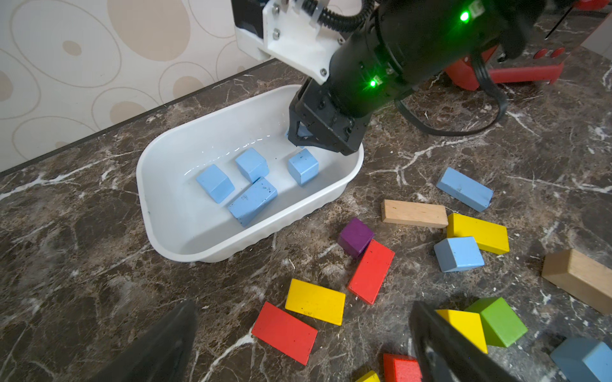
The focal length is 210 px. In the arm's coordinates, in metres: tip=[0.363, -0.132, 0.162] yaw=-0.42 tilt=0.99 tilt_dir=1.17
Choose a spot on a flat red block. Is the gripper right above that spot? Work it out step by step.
Flat red block: at (284, 332)
Spot straight below the gripper: (308, 317)
Offset right in the picture ≈ -0.023 m
Offset up in the picture ≈ -0.012 m
Picture right, in the arm's axes = (cos(yaw), sin(yaw)) = (cos(-0.42), sin(-0.42)) = (0.913, -0.408)
Picture up, in the arm's axes = (-sin(yaw), cos(yaw)) = (0.408, 0.913)
Move = offset right * picture right + offset up * picture up = -0.023 * (0.913, -0.408) + (-0.012) * (0.408, 0.913) = (-0.026, -0.002) m
Goal = tip + move = (0.363, -0.132) + (-0.026, -0.002) = (0.337, -0.134) m
Length of the move = sqrt((-0.026)^2 + (-0.002)^2) = 0.026 m
Lined up (within 0.02 m)? 0.026 >= 0.02, so no
